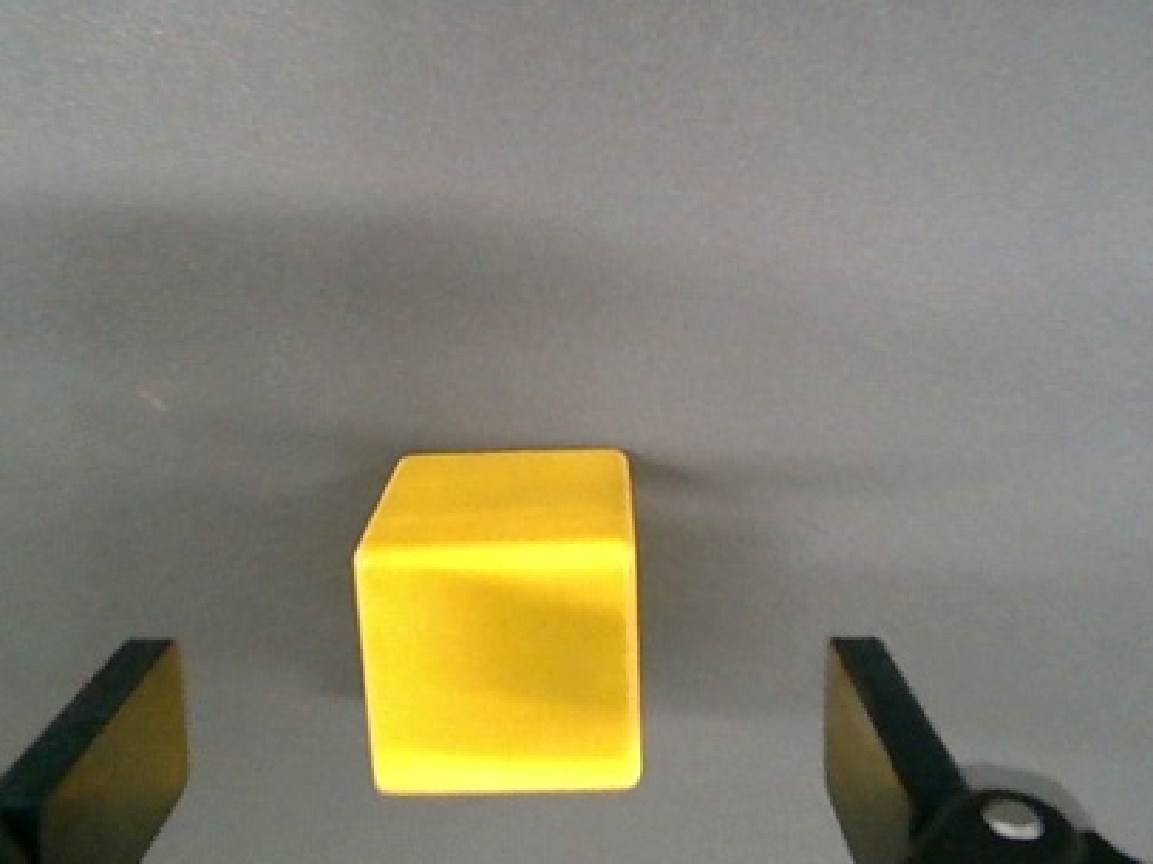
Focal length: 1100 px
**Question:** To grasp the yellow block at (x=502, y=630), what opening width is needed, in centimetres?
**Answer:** 5.0

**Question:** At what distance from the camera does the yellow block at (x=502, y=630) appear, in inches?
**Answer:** 7.7

